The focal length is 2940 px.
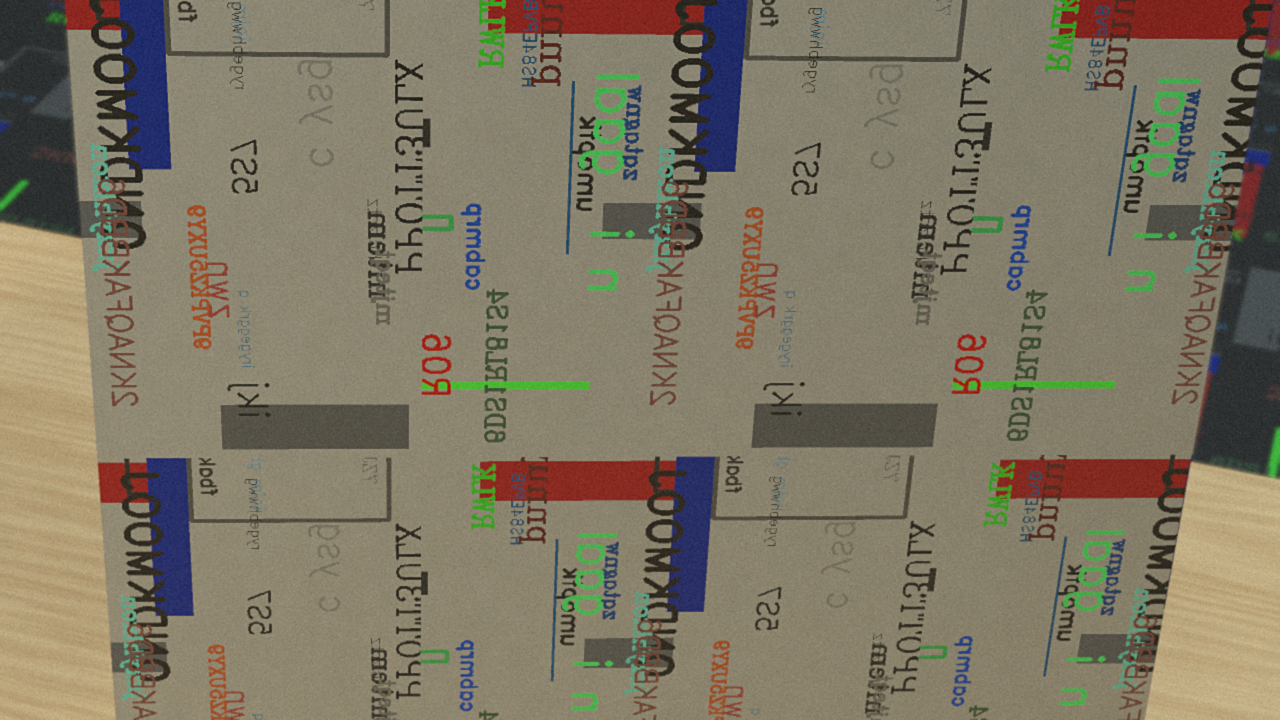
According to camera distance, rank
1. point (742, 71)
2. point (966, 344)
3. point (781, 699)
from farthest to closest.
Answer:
point (781, 699)
point (966, 344)
point (742, 71)

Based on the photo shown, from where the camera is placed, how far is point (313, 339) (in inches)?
16.88

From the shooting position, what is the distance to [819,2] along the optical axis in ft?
1.326

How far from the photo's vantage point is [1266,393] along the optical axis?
1.856 meters

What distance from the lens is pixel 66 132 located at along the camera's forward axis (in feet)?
6.782

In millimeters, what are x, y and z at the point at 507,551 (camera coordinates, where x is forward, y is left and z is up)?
(453, 20, -30)

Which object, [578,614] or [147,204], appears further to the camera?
[578,614]

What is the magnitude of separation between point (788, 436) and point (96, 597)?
207mm

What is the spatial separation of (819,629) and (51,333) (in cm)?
27.4

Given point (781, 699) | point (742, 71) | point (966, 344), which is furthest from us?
point (781, 699)

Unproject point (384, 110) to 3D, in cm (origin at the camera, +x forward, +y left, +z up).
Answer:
(40.9, 3.6, 3.5)

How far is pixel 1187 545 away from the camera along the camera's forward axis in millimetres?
630

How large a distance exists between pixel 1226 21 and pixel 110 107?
0.156 m

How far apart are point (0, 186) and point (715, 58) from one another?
5.433ft

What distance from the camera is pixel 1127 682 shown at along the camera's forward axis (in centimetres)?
47.6

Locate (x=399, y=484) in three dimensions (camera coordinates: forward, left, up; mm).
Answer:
(444, 36, -19)

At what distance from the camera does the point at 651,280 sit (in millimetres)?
427

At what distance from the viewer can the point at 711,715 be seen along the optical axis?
1.554 feet

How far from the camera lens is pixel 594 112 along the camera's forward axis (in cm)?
41.1

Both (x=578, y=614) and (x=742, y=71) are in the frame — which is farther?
(x=578, y=614)

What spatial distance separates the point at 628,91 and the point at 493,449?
0.064m

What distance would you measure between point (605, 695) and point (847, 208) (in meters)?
0.096

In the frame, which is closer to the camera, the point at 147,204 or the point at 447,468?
the point at 147,204
